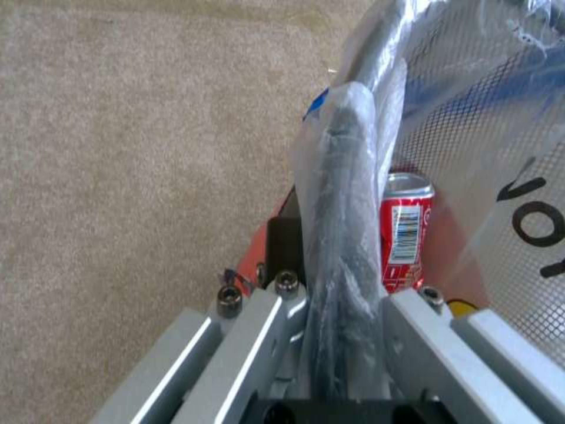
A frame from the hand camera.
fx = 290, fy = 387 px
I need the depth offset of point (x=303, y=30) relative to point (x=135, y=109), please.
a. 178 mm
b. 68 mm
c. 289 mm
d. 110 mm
a. 178 mm
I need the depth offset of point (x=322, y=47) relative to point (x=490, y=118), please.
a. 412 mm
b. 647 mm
a. 412 mm
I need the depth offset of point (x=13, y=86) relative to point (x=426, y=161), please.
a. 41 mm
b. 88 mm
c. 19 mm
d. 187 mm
d. 187 mm
